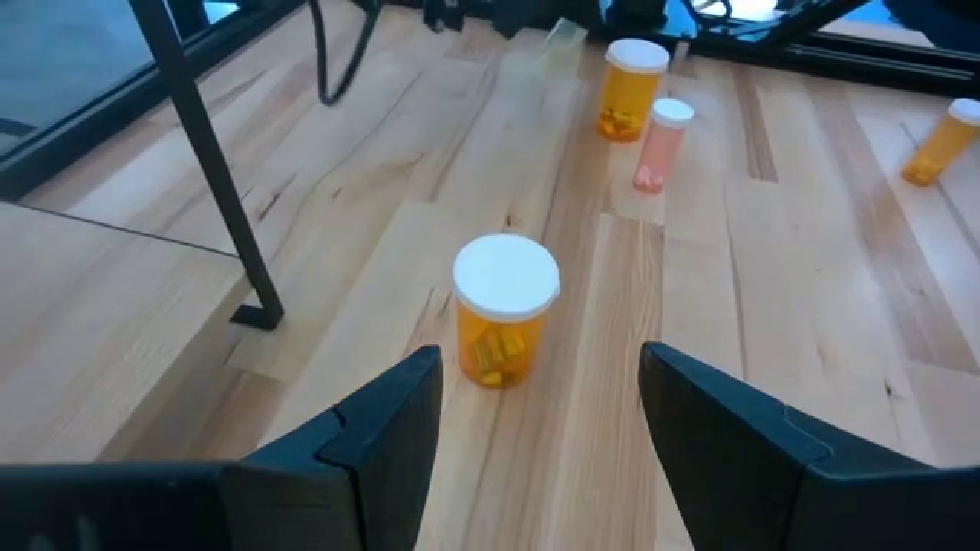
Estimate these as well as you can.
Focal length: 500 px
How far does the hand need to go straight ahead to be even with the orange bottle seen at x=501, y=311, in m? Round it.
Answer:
0.08 m
